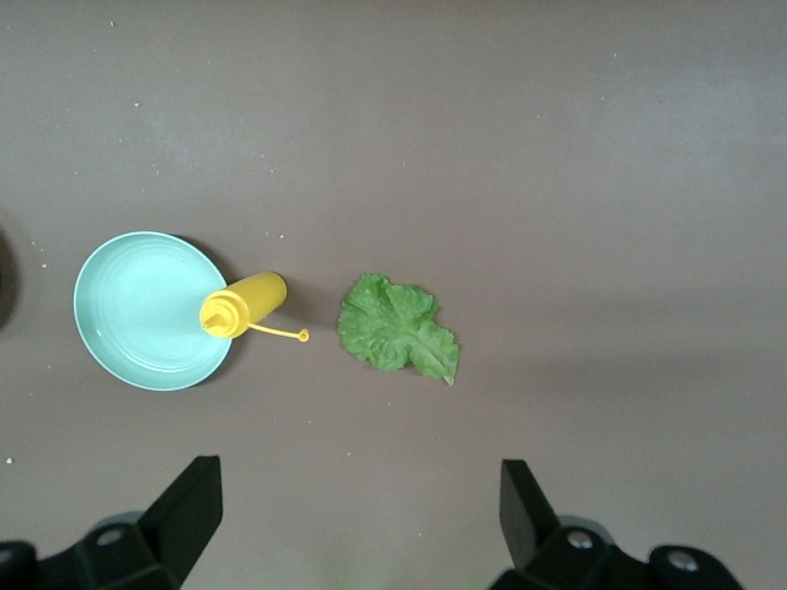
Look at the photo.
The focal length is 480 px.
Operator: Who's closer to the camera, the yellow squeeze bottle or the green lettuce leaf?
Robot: That would be the yellow squeeze bottle.
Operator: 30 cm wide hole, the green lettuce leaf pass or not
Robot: Yes.
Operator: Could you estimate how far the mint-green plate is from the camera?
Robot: Its depth is about 59 cm.
